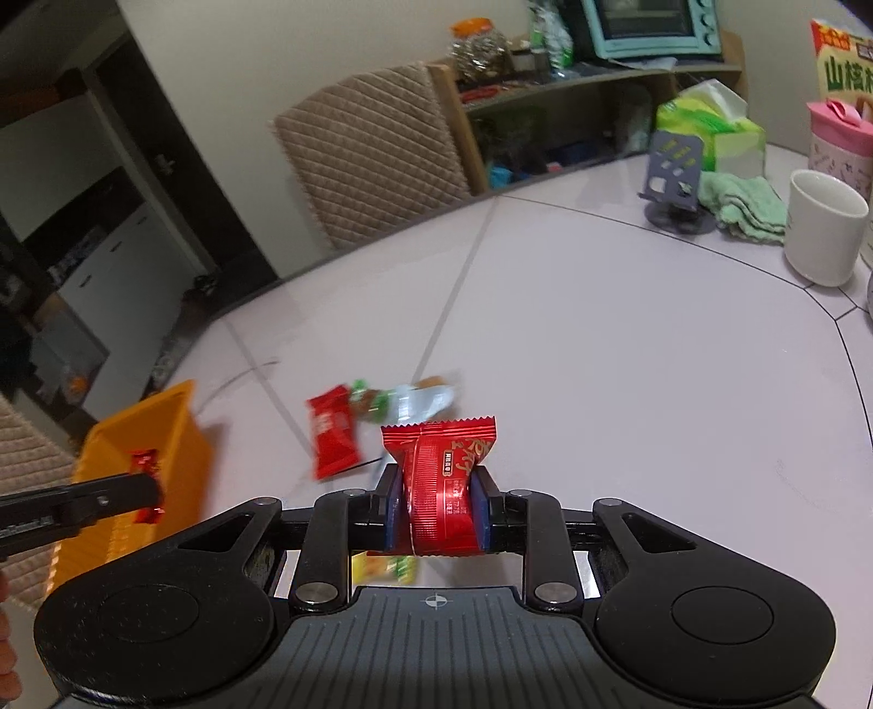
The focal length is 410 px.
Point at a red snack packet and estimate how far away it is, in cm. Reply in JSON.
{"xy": [338, 454], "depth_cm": 29.0}
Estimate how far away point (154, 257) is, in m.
2.262
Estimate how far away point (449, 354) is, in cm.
34.5
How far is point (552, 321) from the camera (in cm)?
33.1
